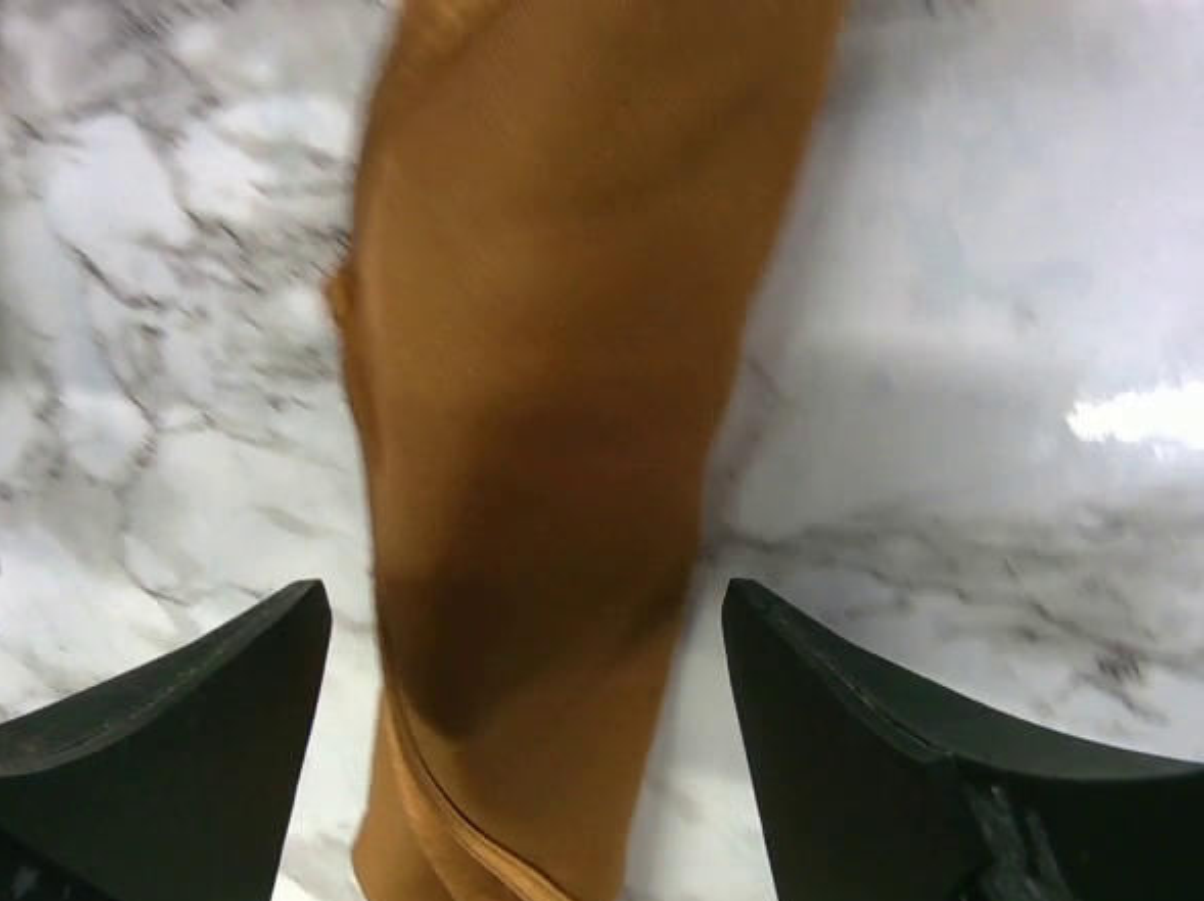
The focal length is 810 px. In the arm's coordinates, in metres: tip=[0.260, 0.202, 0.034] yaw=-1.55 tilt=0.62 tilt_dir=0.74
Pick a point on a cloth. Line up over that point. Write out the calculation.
Cloth: pixel (579, 164)
Spot straight below the gripper: (522, 600)
Error right in the image ≈ 0.015 m
Error up in the image ≈ 0.076 m
Image right, in the arm's axes = (cos(yaw), sin(yaw)) = (cos(-1.55), sin(-1.55)) = (0.021, -1.000)
Image up, in the arm's axes = (-sin(yaw), cos(yaw)) = (1.000, 0.021)
Move = error right × image right + error up × image up = 0.015 × (0.021, -1.000) + 0.076 × (1.000, 0.021) = (0.076, -0.013) m
Target = tip + move = (0.260, 0.202) + (0.076, -0.013) = (0.336, 0.189) m
Distance to move = √(0.076² + (-0.013)²) = 0.077 m
Already lined up (within 0.02 m)? 0.077 ≥ 0.02, so no
